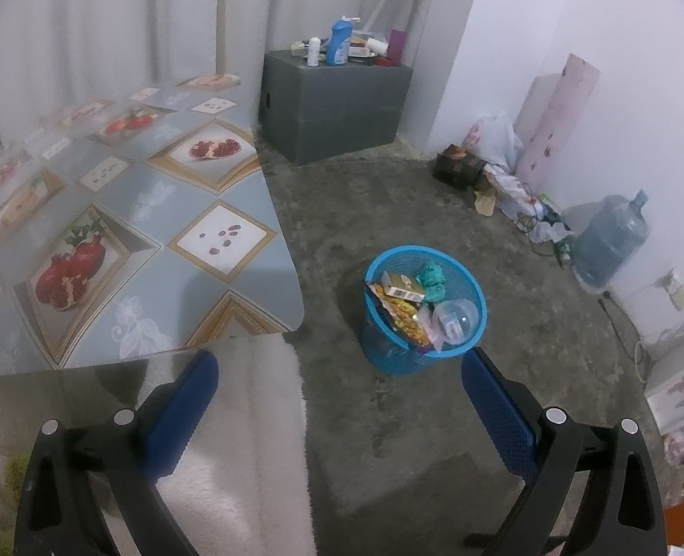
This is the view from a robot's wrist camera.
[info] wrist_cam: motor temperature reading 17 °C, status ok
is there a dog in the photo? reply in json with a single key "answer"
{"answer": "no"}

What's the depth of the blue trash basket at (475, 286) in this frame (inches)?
23.1 in

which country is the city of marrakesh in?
marrakesh is in morocco.

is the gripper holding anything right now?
no, the gripper is open and isn't holding anything.

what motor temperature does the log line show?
the log shows a motor temperature of 17 °c.

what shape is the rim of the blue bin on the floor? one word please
round

